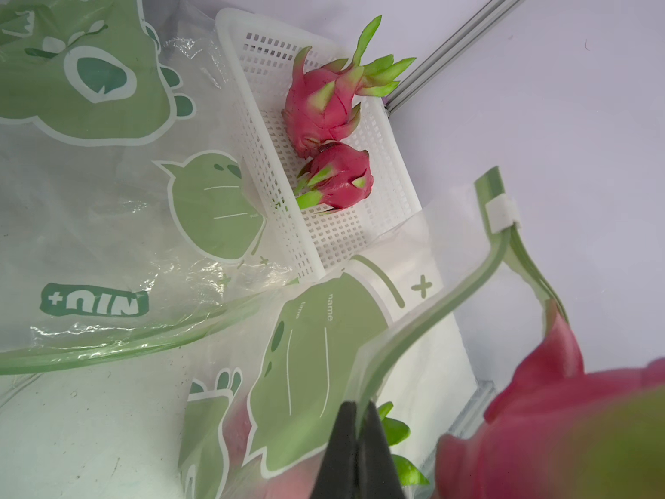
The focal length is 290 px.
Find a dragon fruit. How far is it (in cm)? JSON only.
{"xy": [336, 176], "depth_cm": 40.8}
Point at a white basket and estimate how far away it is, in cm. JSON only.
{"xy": [262, 44], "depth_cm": 38.0}
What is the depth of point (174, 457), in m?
0.272
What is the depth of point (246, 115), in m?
0.316
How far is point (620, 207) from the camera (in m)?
0.520
